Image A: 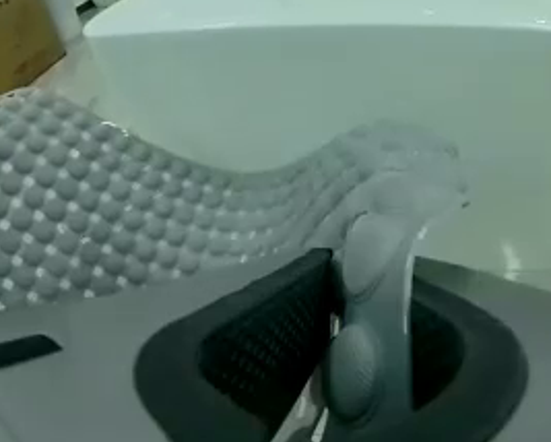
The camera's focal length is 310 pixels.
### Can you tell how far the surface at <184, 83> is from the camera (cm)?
36.8 cm

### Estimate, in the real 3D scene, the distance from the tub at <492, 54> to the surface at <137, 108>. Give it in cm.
47.7 cm

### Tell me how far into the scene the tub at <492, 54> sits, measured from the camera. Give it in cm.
20.6 cm

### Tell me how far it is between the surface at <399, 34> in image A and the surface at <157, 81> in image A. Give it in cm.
31.6 cm

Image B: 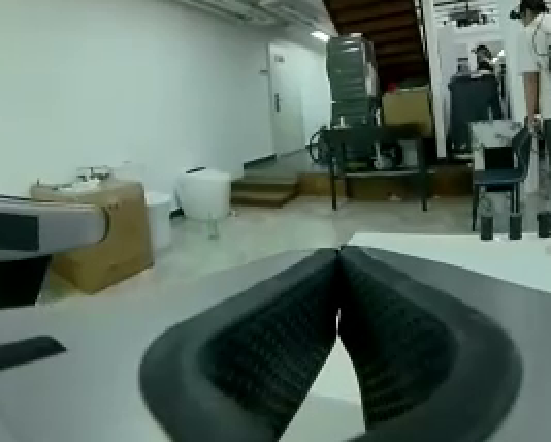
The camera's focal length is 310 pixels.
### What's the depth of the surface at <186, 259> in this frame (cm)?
253.3 cm

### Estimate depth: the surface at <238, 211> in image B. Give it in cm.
354.2 cm

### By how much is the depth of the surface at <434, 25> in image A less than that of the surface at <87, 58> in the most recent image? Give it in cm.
208.3 cm

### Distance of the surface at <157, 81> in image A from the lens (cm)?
38.2 cm

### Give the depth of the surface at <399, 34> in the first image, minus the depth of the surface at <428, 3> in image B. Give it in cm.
-243.4 cm

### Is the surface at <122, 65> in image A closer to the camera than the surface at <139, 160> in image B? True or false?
true

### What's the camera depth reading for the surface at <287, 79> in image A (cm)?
30.9 cm

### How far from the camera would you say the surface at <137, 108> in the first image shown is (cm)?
44.7 cm

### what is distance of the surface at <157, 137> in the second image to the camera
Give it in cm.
309.8 cm

